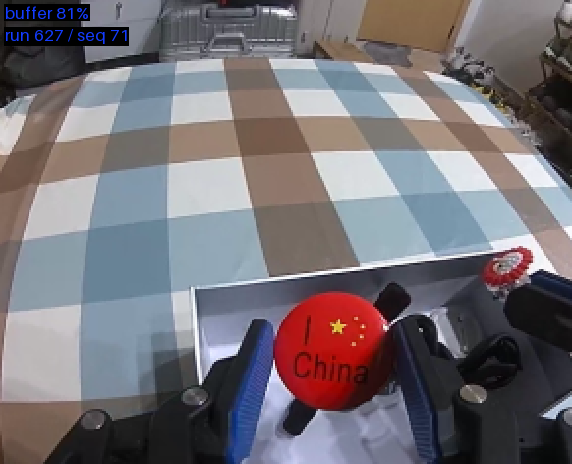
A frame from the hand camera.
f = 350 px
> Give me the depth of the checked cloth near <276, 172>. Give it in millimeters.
291
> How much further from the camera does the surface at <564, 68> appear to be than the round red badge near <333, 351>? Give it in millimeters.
873
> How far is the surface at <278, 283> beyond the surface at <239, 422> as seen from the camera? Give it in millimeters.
79
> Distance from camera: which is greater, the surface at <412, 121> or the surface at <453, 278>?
surface at <412, 121>
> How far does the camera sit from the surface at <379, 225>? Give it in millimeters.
264
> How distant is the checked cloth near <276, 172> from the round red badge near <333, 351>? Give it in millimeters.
201
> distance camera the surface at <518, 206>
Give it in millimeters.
305
